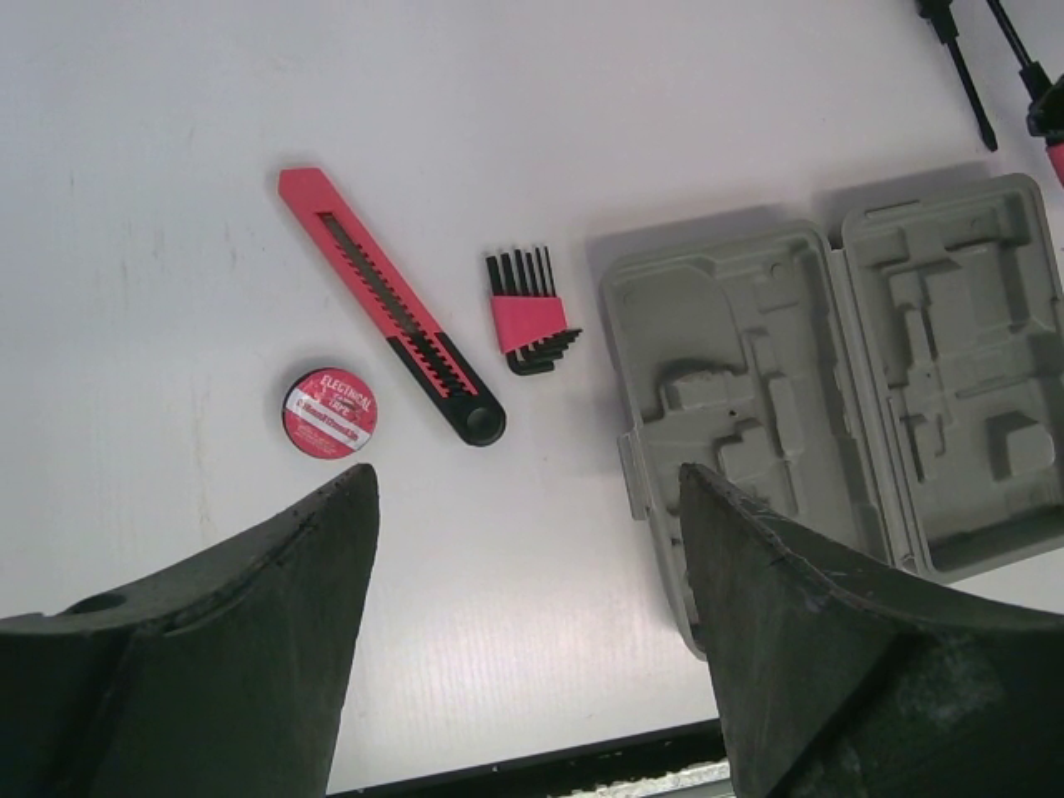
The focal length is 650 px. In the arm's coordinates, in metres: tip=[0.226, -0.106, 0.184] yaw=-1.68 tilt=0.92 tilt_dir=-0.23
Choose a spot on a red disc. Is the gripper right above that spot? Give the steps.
Red disc: at (330, 408)
Where the gripper would land: (477, 451)
Offset right in the image ≈ -0.069 m
Offset up in the image ≈ 0.021 m
Image right, in the arm's axes = (cos(yaw), sin(yaw)) = (cos(-1.68), sin(-1.68)) = (-0.109, -0.994)
Image up, in the arm's axes = (-sin(yaw), cos(yaw)) = (0.994, -0.109)
Move = offset right * image right + offset up * image up = -0.069 * (-0.109, -0.994) + 0.021 * (0.994, -0.109) = (0.028, 0.066) m
Goal = tip + move = (0.226, -0.106) + (0.028, 0.066) = (0.254, -0.040) m
Distance to move = sqrt(0.028^2 + 0.066^2) = 0.072 m
Lined up (within 0.02 m)? 0.072 >= 0.02, so no
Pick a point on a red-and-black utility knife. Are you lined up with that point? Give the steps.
Red-and-black utility knife: at (330, 223)
Where the gripper would land: (477, 451)
Offset right in the image ≈ -0.069 m
Offset up in the image ≈ 0.107 m
Image right, in the arm's axes = (cos(yaw), sin(yaw)) = (cos(-1.68), sin(-1.68)) = (-0.109, -0.994)
Image up, in the arm's axes = (-sin(yaw), cos(yaw)) = (0.994, -0.109)
Move = offset right * image right + offset up * image up = -0.069 * (-0.109, -0.994) + 0.107 * (0.994, -0.109) = (0.114, 0.057) m
Goal = tip + move = (0.226, -0.106) + (0.114, 0.057) = (0.340, -0.049) m
Distance to move = sqrt(0.114^2 + 0.057^2) = 0.127 m
Lined up (within 0.02 m)? 0.127 >= 0.02, so no
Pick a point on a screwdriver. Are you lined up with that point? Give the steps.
Screwdriver: at (1039, 120)
Where the gripper would land: (477, 451)
Offset right in the image ≈ 0.281 m
Offset up in the image ≈ 0.163 m
Image right, in the arm's axes = (cos(yaw), sin(yaw)) = (cos(-1.68), sin(-1.68)) = (-0.109, -0.994)
Image up, in the arm's axes = (-sin(yaw), cos(yaw)) = (0.994, -0.109)
Move = offset right * image right + offset up * image up = 0.281 * (-0.109, -0.994) + 0.163 * (0.994, -0.109) = (0.131, -0.297) m
Goal = tip + move = (0.226, -0.106) + (0.131, -0.297) = (0.357, -0.403) m
Distance to move = sqrt(0.131^2 + (-0.297)^2) = 0.325 m
Lined up (within 0.02 m)? 0.325 >= 0.02, so no
